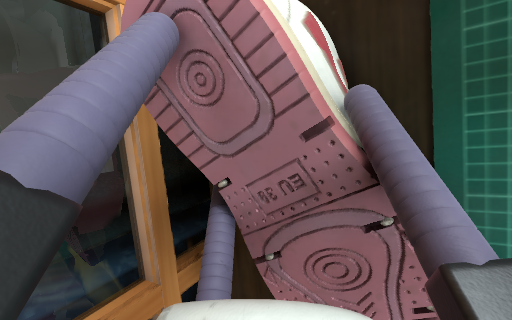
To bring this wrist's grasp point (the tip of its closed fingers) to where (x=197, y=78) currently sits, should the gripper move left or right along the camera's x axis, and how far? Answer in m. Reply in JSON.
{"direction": "left", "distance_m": 0.024}

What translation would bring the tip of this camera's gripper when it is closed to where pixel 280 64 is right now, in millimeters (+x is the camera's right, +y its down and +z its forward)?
(13, -11, -42)

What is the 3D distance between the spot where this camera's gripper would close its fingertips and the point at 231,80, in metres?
0.033

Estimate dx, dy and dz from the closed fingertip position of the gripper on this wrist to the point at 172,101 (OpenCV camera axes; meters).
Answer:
(-0.040, -0.002, -0.015)

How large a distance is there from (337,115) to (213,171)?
6.9 centimetres

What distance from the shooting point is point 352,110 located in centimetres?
11.5

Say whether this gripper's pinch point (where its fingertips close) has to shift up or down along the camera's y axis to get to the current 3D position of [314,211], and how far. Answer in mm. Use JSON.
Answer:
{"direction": "down", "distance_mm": 53}

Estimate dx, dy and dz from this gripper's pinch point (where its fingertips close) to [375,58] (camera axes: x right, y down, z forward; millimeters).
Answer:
(86, -44, 32)

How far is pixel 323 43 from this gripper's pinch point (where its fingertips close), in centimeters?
5.9

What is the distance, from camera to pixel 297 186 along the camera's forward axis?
0.385 feet

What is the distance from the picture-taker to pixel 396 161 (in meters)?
0.084

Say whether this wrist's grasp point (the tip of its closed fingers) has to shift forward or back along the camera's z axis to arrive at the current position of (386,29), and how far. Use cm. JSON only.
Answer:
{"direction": "forward", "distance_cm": 2.6}

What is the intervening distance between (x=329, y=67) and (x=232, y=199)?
9.3 cm

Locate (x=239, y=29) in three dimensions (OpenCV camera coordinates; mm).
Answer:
(-7, -52, 97)

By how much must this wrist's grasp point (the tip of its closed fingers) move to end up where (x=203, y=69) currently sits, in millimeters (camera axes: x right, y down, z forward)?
(-21, -13, -28)

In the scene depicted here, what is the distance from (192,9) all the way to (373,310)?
0.565 ft

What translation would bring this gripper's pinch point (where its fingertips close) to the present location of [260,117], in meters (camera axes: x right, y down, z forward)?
(0.005, 0.008, -0.029)

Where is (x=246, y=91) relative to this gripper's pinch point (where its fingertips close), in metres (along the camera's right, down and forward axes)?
(-0.001, -0.003, -0.032)

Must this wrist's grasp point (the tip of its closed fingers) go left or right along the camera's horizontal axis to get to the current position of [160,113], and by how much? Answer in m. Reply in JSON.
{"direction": "left", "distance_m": 0.048}

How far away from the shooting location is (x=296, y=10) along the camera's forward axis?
0.453ft
